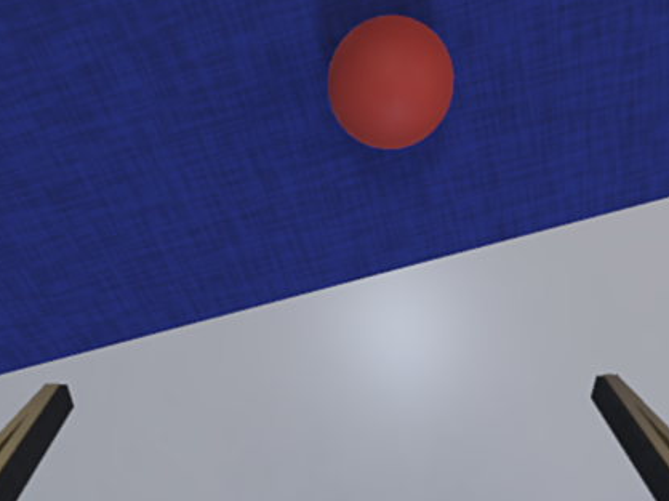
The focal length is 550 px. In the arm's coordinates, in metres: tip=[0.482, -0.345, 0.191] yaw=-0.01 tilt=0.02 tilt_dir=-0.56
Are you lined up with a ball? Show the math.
Ball: at (391, 82)
Where the gripper would land: (327, 156)
Error right in the image ≈ 0.020 m
Error up in the image ≈ 0.035 m
Image right, in the arm's axes = (cos(yaw), sin(yaw)) = (cos(-0.01), sin(-0.01)) = (1.000, -0.010)
Image up, in the arm's axes = (-sin(yaw), cos(yaw)) = (0.010, 1.000)
Move = error right × image right + error up × image up = 0.020 × (1.000, -0.010) + 0.035 × (0.010, 1.000) = (0.020, 0.035) m
Target = tip + move = (0.482, -0.345) + (0.020, 0.035) = (0.502, -0.310) m
Distance to move = √(0.020² + 0.035²) = 0.040 m
Lined up (within 0.02 m)? 0.040 ≥ 0.02, so no
